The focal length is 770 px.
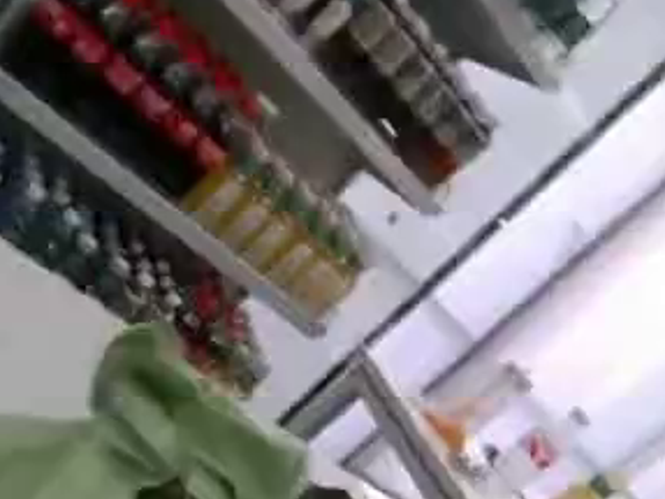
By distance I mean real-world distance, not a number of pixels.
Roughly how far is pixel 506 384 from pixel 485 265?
1.147 meters

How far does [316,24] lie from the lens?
4.586ft

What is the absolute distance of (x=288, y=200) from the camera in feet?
4.968

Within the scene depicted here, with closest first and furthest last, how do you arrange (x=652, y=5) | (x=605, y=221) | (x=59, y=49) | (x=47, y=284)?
(x=47, y=284)
(x=59, y=49)
(x=652, y=5)
(x=605, y=221)

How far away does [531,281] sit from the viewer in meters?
2.810

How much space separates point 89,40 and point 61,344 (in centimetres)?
83.8

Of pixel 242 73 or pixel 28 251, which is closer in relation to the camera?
pixel 28 251

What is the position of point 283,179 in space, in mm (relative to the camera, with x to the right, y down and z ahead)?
(-98, -131, 1480)

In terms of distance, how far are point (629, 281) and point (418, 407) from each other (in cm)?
157.4

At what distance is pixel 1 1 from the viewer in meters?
1.033

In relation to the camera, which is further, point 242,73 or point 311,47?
point 242,73

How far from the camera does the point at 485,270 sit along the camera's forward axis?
8.871ft

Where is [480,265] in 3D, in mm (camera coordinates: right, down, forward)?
(480, 60, 2683)

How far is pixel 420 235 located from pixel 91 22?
1480 millimetres

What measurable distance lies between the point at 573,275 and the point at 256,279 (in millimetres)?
1599

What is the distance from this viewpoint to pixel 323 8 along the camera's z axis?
1.403 m

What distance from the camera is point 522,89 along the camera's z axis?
2.361m

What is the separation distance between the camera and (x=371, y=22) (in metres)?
1.443

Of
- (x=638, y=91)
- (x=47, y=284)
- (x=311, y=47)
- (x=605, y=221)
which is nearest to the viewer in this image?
(x=47, y=284)

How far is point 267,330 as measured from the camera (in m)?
2.383

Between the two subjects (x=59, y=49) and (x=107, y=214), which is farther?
(x=107, y=214)

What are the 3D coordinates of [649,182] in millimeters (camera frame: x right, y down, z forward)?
(1031, -213, 2777)

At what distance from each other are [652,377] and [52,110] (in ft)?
8.491
